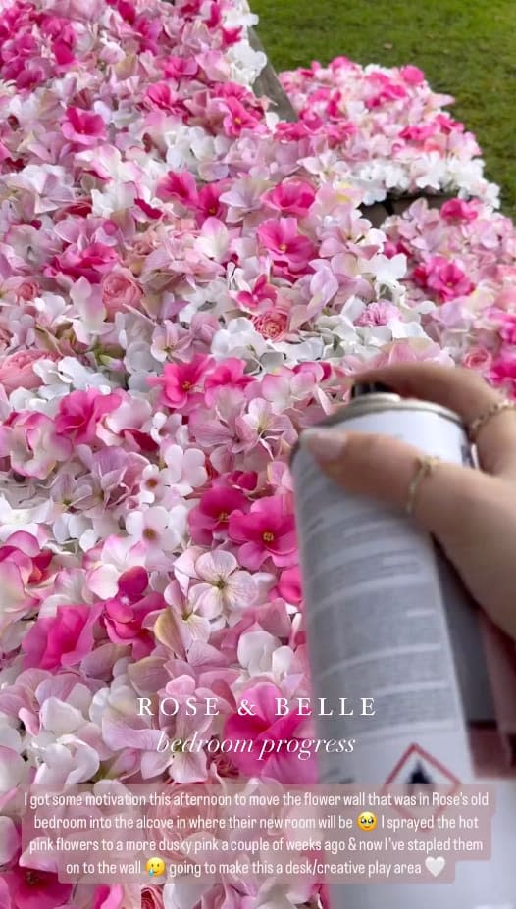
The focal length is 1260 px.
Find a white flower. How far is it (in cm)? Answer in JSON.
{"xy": [158, 527], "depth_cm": 91.5}
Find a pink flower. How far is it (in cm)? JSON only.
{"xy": [265, 734], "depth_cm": 78.1}
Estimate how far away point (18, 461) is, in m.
0.978
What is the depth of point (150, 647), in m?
0.849
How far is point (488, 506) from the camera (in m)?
0.627
